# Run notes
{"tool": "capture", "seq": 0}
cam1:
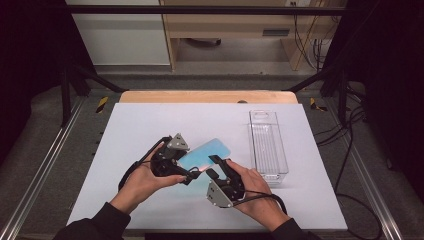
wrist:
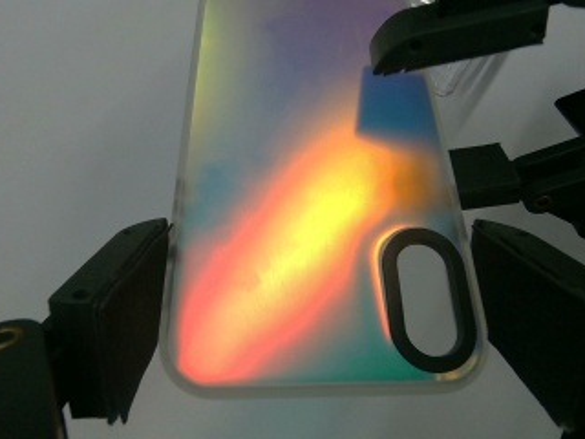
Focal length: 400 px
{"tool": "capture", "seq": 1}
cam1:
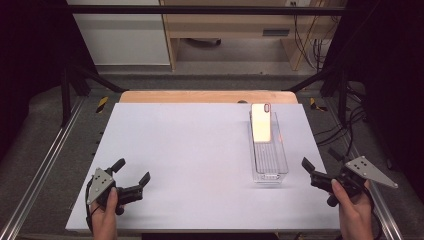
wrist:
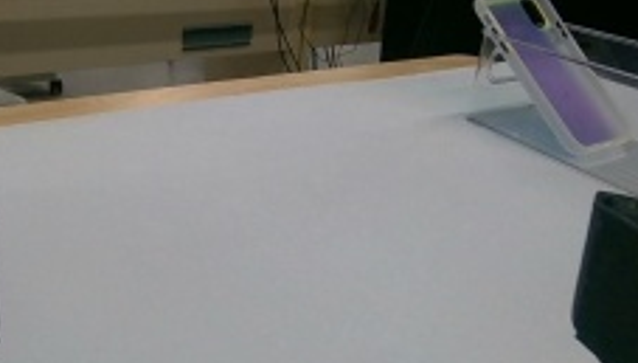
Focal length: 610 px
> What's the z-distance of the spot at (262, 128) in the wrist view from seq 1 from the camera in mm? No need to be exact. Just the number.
462
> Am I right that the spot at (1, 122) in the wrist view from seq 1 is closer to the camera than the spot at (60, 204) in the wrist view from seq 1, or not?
no
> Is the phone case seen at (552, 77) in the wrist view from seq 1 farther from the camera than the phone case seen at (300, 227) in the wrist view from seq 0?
yes
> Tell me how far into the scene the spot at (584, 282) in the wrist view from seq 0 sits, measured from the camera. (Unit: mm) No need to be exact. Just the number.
68
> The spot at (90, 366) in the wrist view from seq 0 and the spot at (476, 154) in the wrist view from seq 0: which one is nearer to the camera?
spot at (90, 366) in the wrist view from seq 0
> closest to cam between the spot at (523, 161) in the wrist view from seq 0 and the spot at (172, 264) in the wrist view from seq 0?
spot at (172, 264) in the wrist view from seq 0
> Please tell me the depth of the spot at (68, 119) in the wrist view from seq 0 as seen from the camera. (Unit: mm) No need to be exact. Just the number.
259
